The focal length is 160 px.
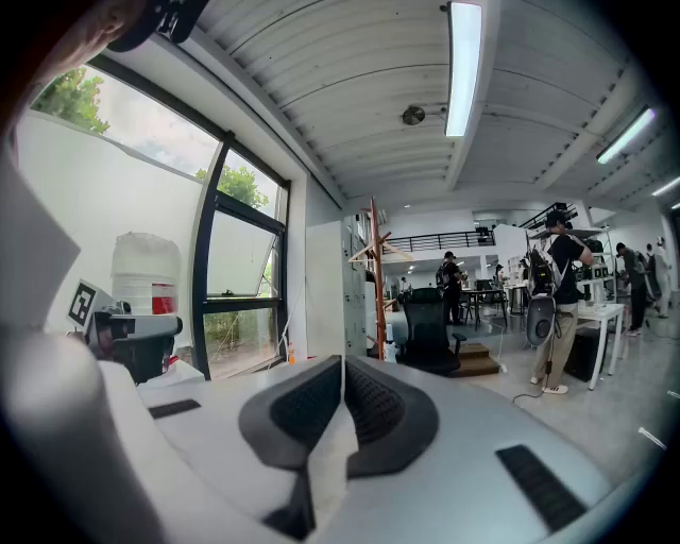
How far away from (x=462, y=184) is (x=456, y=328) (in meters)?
2.67

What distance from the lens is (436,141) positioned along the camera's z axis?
1.45m

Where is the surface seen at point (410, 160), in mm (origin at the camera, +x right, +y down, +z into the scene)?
(940, -1585, 1833)

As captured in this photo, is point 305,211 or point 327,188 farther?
point 327,188

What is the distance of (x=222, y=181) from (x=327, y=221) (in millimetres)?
1442

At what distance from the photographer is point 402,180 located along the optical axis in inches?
90.22

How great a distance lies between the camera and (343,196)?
274.3 cm

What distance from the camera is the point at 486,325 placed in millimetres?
2681

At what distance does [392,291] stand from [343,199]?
15.739 ft

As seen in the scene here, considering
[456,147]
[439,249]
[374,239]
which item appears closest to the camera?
[374,239]

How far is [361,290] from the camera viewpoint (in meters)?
2.07

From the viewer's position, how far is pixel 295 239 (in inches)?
67.51

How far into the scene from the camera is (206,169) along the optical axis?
0.93 meters

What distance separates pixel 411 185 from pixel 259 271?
8.631ft

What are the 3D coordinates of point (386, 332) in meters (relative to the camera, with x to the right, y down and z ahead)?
(0.251, 0.321, 0.874)

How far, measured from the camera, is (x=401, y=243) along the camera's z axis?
698.5 cm

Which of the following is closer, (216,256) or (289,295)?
(216,256)

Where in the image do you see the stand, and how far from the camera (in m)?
(377, 282), 0.904 m
